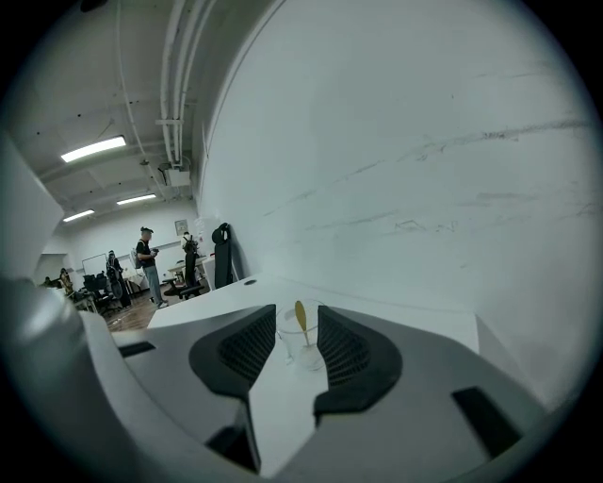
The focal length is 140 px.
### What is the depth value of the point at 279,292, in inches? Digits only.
19.9

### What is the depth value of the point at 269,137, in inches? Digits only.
19.4

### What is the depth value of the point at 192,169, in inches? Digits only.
127.0

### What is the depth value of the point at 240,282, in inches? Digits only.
28.5

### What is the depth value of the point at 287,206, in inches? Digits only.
20.0

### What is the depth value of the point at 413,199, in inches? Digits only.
8.6

